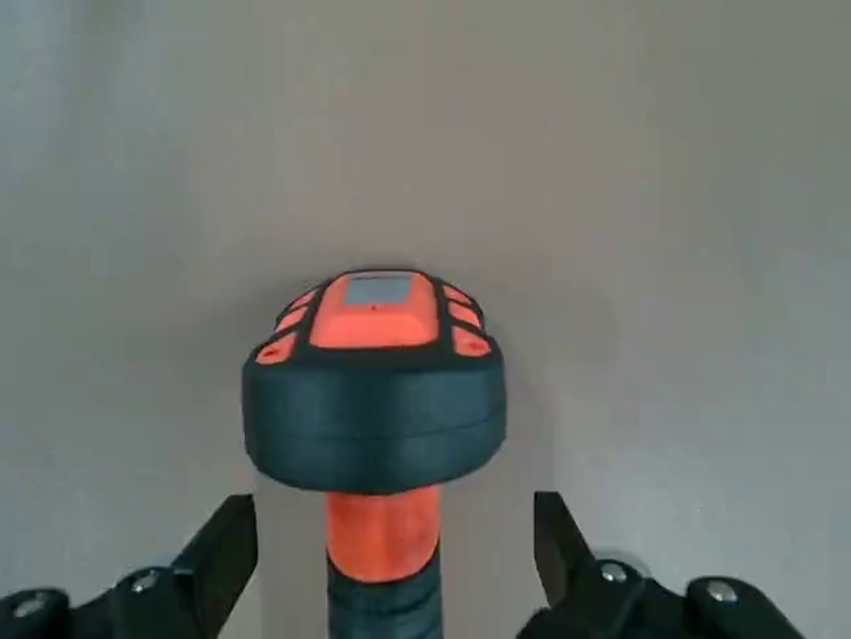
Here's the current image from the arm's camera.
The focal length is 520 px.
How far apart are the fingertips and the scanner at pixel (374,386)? 5.8 cm
